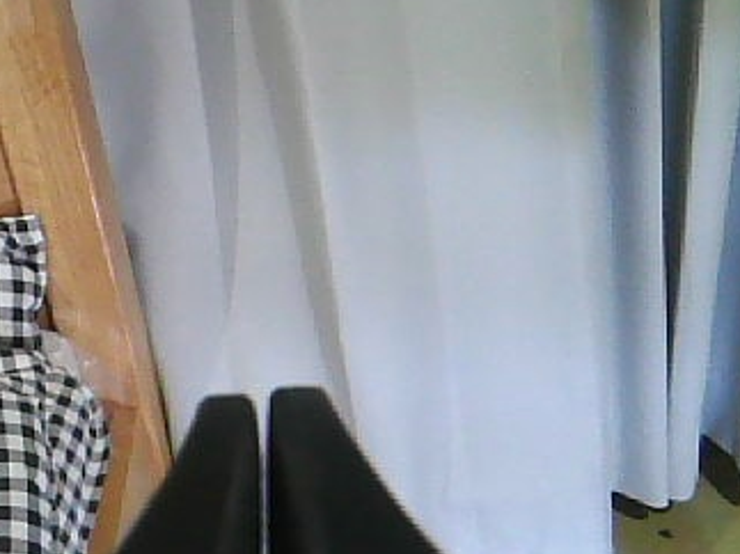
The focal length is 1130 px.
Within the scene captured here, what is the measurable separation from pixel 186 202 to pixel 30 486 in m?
0.33

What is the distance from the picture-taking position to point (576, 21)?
908 millimetres

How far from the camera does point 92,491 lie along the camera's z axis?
83.0cm

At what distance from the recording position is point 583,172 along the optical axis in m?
0.97

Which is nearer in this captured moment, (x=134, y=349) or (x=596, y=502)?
(x=134, y=349)

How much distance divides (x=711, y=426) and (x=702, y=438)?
0.06 meters

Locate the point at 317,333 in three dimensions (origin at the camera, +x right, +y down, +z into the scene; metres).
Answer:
(-0.046, 0.049, 1.005)

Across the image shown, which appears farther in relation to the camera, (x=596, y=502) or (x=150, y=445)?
(x=596, y=502)

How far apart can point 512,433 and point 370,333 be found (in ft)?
0.60

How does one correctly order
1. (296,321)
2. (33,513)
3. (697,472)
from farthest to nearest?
(697,472) → (296,321) → (33,513)

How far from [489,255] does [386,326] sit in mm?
108

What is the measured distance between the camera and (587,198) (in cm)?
98.1

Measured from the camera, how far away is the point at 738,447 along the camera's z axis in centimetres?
134.7

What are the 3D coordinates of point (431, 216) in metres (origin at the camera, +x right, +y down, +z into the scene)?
(0.053, -0.052, 0.979)

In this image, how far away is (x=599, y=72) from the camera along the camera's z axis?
104.8 centimetres

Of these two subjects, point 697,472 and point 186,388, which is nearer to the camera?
point 186,388

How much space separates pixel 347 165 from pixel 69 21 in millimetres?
248

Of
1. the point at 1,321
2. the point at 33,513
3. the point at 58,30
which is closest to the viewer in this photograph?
the point at 33,513

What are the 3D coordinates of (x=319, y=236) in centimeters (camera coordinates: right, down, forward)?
(-4.1, -3.3, 93.7)

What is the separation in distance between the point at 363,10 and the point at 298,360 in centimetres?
32.2

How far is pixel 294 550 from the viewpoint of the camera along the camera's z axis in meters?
0.09

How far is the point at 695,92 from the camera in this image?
1.06 metres

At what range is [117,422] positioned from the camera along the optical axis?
94.0cm
